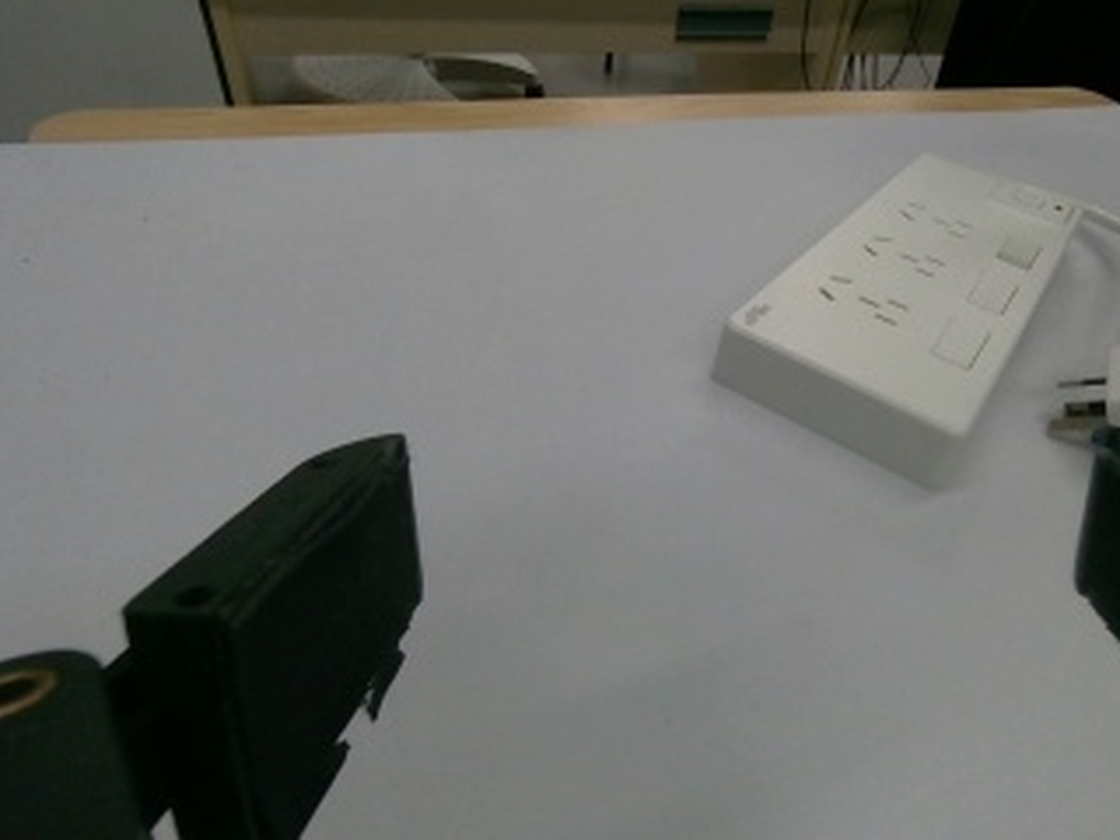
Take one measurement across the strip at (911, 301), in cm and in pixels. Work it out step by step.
Real span ≈ 8.4 cm
Edges: (805, 251), (1013, 351)
Span in the image = √((1013 − 805)² + (351 − 251)²) = 231 px
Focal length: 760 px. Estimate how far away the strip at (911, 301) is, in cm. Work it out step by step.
Depth = focal length × real span / span in the image = 760 × 8.4 / 231 = 27.6 cm
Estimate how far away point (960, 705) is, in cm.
18.5
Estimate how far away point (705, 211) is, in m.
0.364
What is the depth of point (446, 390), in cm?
24.6
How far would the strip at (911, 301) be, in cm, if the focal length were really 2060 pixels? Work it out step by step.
Depth = focal length × real span / span in the image = 2060 × 8.4 / 231 = 74.9 cm
